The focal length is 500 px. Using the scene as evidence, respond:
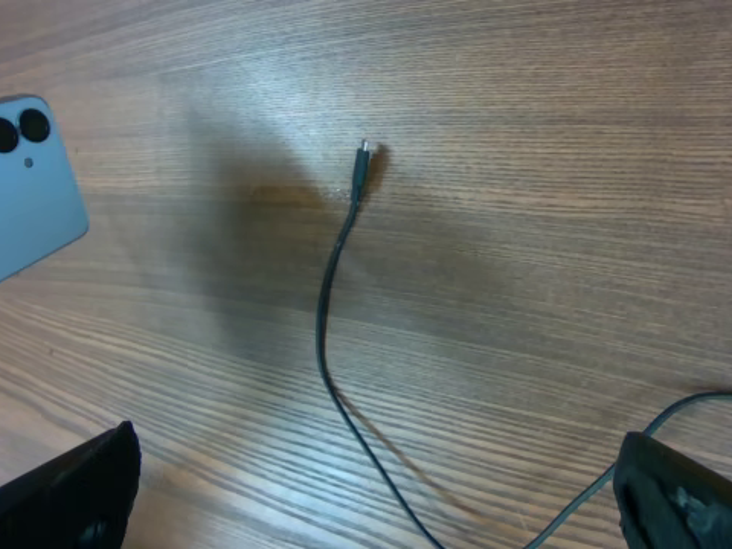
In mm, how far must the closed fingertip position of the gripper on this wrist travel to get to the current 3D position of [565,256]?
221

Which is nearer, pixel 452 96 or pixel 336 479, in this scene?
pixel 452 96

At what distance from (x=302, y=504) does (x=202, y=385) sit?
127 millimetres

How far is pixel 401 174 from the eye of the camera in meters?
0.32

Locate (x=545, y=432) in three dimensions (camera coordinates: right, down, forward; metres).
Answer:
(0.107, 0.094, 0.292)

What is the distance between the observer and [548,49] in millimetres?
276

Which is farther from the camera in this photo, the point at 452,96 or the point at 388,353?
the point at 388,353

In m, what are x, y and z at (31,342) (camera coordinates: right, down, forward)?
(-0.351, 0.071, 0.524)

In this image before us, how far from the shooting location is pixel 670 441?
0.26 m

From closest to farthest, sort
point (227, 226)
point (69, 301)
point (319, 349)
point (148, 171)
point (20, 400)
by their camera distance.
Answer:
point (319, 349)
point (227, 226)
point (148, 171)
point (69, 301)
point (20, 400)

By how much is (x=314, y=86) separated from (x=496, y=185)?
0.484ft

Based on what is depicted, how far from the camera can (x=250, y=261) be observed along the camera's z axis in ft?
1.26

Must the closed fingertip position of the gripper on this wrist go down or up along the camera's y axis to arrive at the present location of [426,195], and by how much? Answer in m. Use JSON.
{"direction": "up", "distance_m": 0.085}

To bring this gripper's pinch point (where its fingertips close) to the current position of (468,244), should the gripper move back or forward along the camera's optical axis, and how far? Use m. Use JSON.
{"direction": "forward", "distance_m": 0.210}

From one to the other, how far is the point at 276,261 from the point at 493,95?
7.47 inches

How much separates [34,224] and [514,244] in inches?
9.75

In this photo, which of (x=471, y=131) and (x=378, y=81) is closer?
(x=471, y=131)

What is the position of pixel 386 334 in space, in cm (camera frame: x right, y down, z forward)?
(1.4, 4.1, 33.5)

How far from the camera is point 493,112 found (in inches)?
11.50

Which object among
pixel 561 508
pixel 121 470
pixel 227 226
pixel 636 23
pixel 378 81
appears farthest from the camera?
pixel 227 226

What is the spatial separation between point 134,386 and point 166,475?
0.08 meters

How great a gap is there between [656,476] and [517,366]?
222 millimetres

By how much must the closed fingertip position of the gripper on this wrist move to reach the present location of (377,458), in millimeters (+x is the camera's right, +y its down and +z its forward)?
(6, 94, 251)

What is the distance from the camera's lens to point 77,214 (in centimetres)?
24.4

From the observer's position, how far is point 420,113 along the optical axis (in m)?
0.31

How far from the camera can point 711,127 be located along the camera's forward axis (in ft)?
0.80

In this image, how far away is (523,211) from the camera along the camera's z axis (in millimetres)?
288
